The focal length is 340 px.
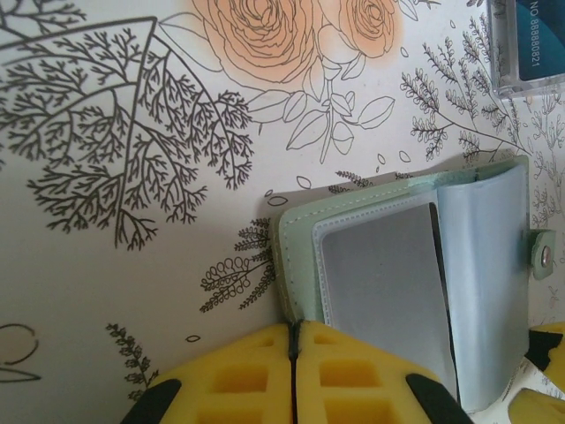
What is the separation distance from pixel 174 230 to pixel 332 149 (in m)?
0.052

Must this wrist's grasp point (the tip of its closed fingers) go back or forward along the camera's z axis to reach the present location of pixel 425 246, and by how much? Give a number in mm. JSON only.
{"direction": "forward", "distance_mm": 27}

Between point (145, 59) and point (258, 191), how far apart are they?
0.126 ft

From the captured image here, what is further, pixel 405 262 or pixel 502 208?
pixel 502 208

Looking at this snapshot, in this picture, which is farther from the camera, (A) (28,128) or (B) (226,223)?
(B) (226,223)

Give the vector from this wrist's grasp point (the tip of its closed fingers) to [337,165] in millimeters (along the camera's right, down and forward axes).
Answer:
(14, -49, 11)

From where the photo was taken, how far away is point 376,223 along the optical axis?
0.106 meters

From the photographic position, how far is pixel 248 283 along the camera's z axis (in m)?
0.087

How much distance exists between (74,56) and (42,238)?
3.4 cm

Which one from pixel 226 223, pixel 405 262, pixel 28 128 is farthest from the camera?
pixel 405 262

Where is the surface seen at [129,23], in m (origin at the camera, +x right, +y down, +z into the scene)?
(-0.032, -0.038, 0.069)

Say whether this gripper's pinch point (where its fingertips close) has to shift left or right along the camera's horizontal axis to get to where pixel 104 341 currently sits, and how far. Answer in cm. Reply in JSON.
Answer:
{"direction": "left", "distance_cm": 3.8}

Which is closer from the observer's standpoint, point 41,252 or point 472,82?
point 41,252

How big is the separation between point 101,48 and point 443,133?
0.123m

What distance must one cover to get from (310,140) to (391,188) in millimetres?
34

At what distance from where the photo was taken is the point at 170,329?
76mm

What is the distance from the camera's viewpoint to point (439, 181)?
0.128 metres

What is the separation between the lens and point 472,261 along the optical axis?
13.4 cm

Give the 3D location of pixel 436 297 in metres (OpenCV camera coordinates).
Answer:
(0.055, 0.031, 0.125)

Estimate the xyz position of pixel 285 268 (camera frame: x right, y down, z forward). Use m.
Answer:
(0.000, 0.014, 0.089)

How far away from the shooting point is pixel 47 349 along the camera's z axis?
2.47 inches

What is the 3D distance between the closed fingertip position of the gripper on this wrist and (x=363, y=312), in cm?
2.4

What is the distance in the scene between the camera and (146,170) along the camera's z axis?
0.236 feet

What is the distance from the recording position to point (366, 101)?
11.1 cm

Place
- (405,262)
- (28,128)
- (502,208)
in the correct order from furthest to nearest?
(502,208) → (405,262) → (28,128)

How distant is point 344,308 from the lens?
3.89 inches

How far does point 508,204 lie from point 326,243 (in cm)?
10.5
